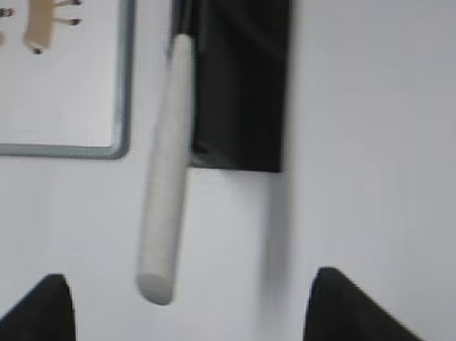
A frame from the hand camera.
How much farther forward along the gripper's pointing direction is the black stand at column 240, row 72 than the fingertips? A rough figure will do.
0.27 m.
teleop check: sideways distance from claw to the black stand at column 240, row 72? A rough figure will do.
0.04 m right.
